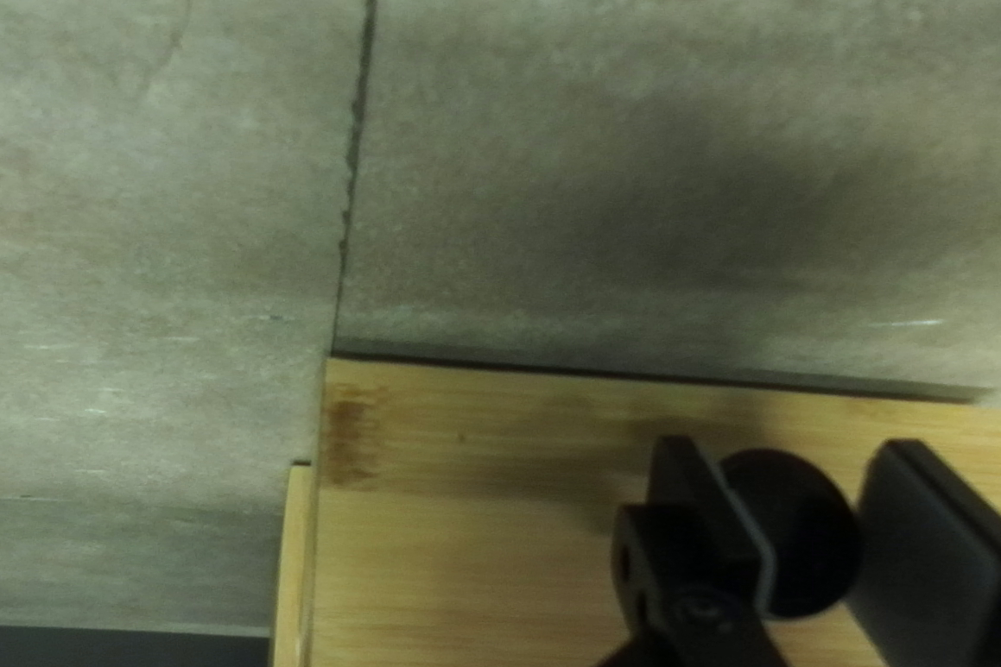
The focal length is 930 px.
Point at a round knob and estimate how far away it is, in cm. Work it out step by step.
Pixel: (805, 550)
Endpoints: (773, 449), (825, 609)
Size in pixels = sqrt((825 - 773)**2 + (609 - 449)**2) = 168 px
Actual size ~ 2.9 cm
Depth = focal length * actual size / size in pixels = 930 * 2.9 / 168 = 16.1 cm
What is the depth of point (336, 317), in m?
0.184
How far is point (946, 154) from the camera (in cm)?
13.2
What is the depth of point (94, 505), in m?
0.316
